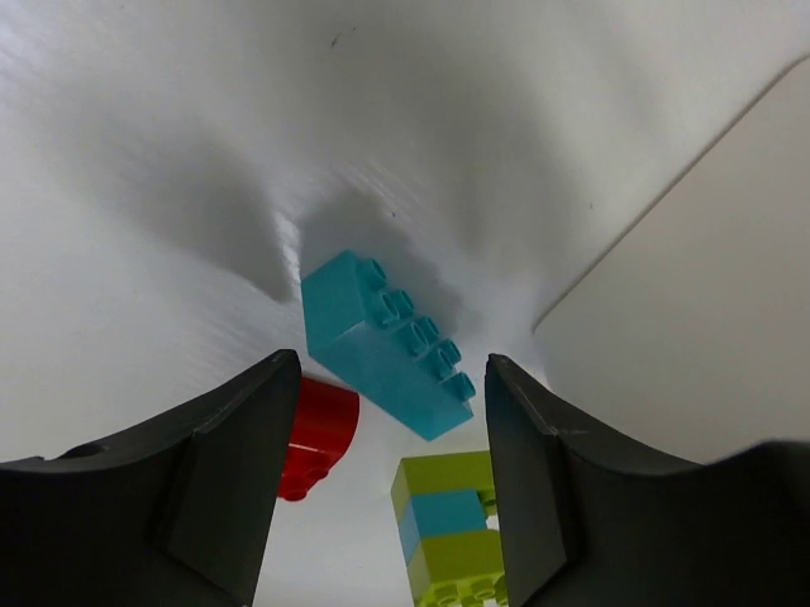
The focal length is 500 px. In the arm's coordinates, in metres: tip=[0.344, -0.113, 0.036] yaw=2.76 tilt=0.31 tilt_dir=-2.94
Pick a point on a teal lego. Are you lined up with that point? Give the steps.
Teal lego: pixel (367, 334)
Going straight down, the gripper lands at: (384, 363)
Error right in the picture ≈ -0.005 m
Error up in the picture ≈ 0.018 m
Picture right, in the arm's axes = (cos(yaw), sin(yaw)) = (cos(2.76), sin(2.76)) = (-0.928, 0.372)
Picture up, in the arm's axes = (-sin(yaw), cos(yaw)) = (-0.372, -0.928)
Move = error right × picture right + error up × picture up = -0.005 × (-0.928, 0.372) + 0.018 × (-0.372, -0.928) = (-0.002, -0.019) m
Target = tip + move = (0.344, -0.113) + (-0.002, -0.019) = (0.342, -0.132) m
Length of the move = √((-0.002)² + (-0.019)²) = 0.019 m
Lined up (within 0.02 m)? 0.019 < 0.02, so yes
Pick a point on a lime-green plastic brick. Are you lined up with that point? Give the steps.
Lime-green plastic brick: pixel (453, 471)
Going straight down, the gripper lands at: (384, 363)
Error right in the picture ≈ 0.034 m
Error up in the picture ≈ -0.101 m
Picture right, in the arm's axes = (cos(yaw), sin(yaw)) = (cos(2.76), sin(2.76)) = (-0.928, 0.372)
Picture up, in the arm's axes = (-sin(yaw), cos(yaw)) = (-0.372, -0.928)
Move = error right × picture right + error up × picture up = 0.034 × (-0.928, 0.372) + (-0.101) × (-0.372, -0.928) = (0.006, 0.106) m
Target = tip + move = (0.344, -0.113) + (0.006, 0.106) = (0.350, -0.007) m
Length of the move = √(0.006² + 0.106²) = 0.106 m
Lined up (within 0.02 m)? 0.106 ≥ 0.02, so no
